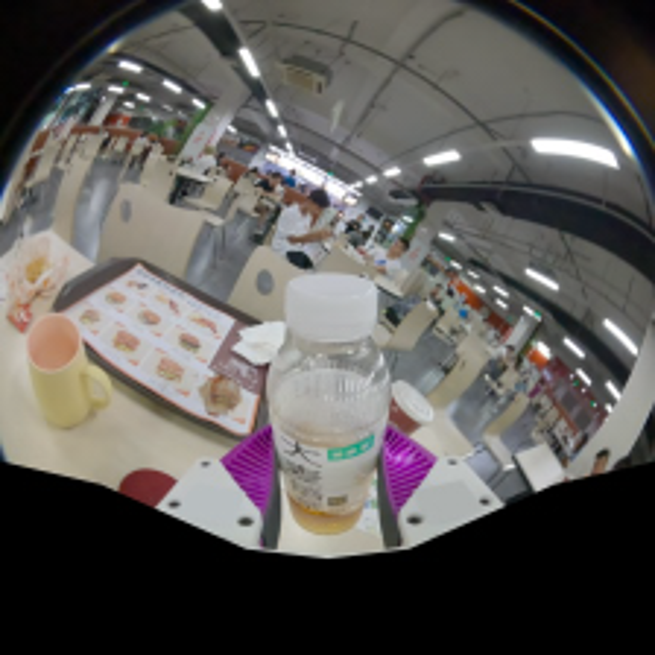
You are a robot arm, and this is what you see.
depth of the spot at pixel (355, 445) Estimated at 10 cm.
does the spot at pixel (369, 188) sit closer to the lens than the spot at pixel (431, 176) does no
For the log: distance between the spot at pixel (141, 229) and the spot at pixel (369, 188)? approx 810 cm
Can you tell how far the spot at pixel (258, 343) is from the camera? Close to 46 cm.
Which object lies further away from the lens, the spot at pixel (141, 229) or the spot at pixel (279, 229)? That's the spot at pixel (279, 229).
